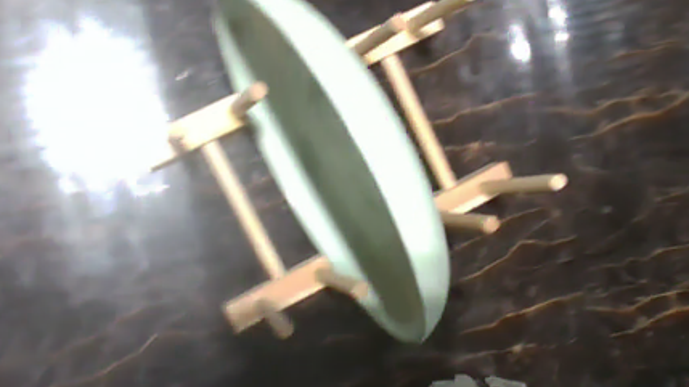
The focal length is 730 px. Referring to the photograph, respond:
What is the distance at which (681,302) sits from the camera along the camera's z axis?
1.788 feet

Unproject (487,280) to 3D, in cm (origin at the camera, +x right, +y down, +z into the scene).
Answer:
(10.0, 6.1, 50.7)

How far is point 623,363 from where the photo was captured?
1.747ft

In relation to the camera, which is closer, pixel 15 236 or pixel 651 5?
pixel 15 236

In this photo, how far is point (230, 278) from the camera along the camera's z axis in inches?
18.26

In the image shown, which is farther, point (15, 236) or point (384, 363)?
point (384, 363)

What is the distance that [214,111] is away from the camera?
45.4cm

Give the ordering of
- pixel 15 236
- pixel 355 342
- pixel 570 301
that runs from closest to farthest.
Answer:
pixel 15 236, pixel 355 342, pixel 570 301

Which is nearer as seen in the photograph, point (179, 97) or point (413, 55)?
point (179, 97)

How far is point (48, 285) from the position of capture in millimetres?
438

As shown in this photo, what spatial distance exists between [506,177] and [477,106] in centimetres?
5.4

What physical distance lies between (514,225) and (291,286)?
16.7 cm

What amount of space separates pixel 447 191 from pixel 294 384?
0.535 ft

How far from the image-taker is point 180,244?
45.6 cm

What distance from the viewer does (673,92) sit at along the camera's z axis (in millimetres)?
545

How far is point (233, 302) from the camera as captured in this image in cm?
46.3

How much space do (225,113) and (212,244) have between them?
8.3cm

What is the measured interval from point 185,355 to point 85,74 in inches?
7.17

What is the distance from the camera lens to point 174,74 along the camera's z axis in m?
0.455

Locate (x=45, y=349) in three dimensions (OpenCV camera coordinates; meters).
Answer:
(-0.180, 0.094, 0.438)

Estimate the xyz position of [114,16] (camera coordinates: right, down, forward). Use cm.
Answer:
(-13.8, -10.6, 44.7)

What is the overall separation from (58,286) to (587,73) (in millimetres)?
385

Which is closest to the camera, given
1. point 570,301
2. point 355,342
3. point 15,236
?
point 15,236
